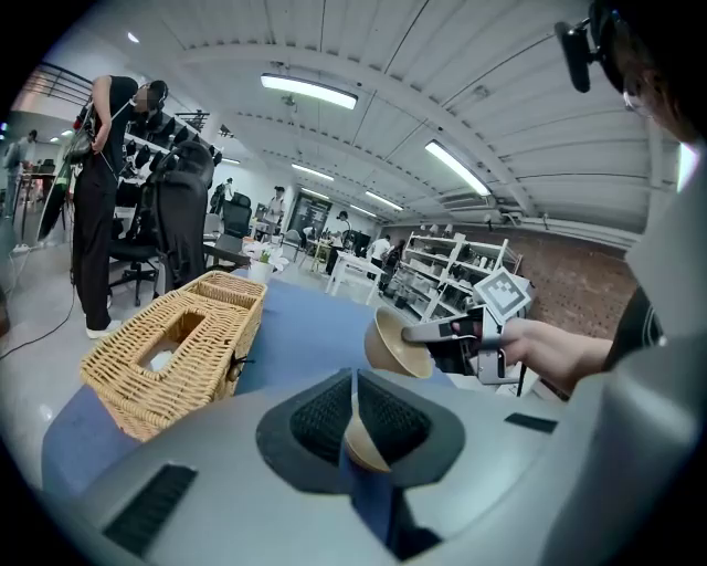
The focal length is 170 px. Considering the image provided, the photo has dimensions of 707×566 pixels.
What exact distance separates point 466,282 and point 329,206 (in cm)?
437.6

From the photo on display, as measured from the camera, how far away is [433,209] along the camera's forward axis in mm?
4120

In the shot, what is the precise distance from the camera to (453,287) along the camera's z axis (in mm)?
2935

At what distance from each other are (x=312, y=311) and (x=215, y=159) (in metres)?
3.496

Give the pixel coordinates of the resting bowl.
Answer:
(391, 347)

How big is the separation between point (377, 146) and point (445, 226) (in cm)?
238.1

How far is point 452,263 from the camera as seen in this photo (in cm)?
292.7

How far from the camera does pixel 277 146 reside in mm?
3597

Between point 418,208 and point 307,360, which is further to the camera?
point 418,208

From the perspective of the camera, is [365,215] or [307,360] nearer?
[307,360]

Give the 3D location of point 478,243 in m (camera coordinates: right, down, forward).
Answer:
(2.194, -0.726, 2.419)

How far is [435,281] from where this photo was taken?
3391 mm

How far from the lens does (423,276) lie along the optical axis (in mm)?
3733

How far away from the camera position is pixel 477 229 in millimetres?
3037

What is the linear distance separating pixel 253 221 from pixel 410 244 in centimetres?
398.7

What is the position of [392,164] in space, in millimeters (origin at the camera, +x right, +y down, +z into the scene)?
(881, -2604, 3046)

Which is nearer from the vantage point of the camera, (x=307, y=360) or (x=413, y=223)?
(x=307, y=360)

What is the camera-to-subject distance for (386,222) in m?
5.108
